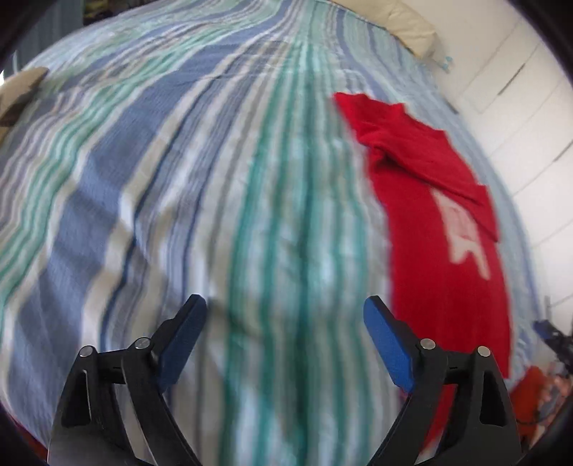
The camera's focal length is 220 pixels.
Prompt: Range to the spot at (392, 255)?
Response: 17.8 centimetres.

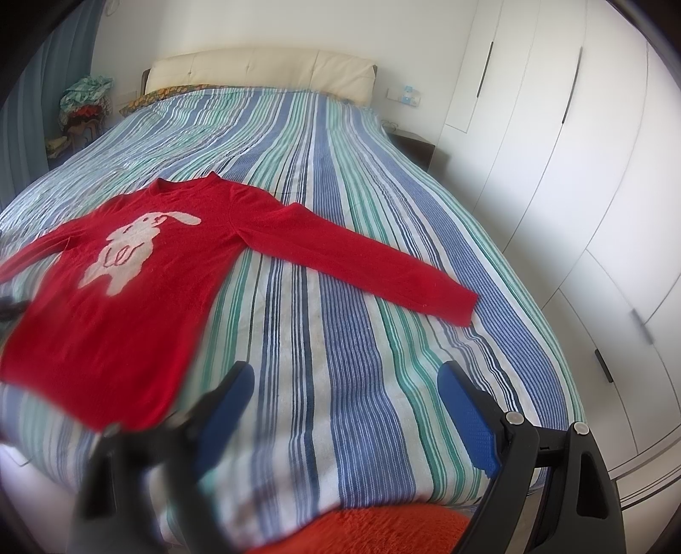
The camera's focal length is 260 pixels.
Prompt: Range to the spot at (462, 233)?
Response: 32.4 centimetres.

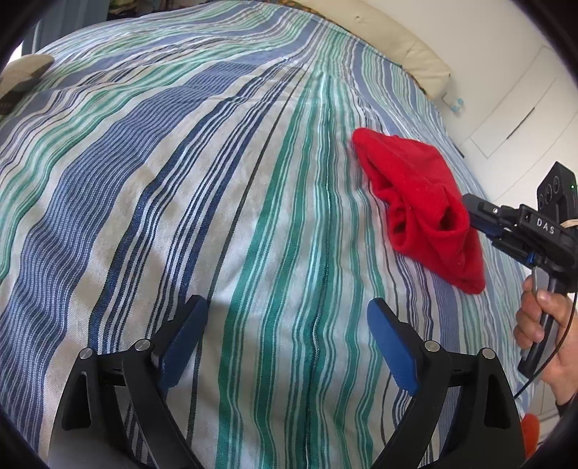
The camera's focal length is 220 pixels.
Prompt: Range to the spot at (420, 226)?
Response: 17.1 centimetres.

